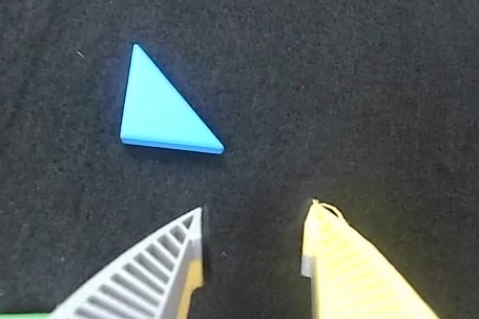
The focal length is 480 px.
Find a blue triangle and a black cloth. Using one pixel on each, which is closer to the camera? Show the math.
Blue triangle: pixel (159, 119), depth ≈ 15.7 cm
Black cloth: pixel (376, 56), depth ≈ 18.3 cm
Depths: 15.7 < 18.3
Closer: blue triangle
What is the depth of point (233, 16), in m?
0.180
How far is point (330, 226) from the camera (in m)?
0.122
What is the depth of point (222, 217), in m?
0.161
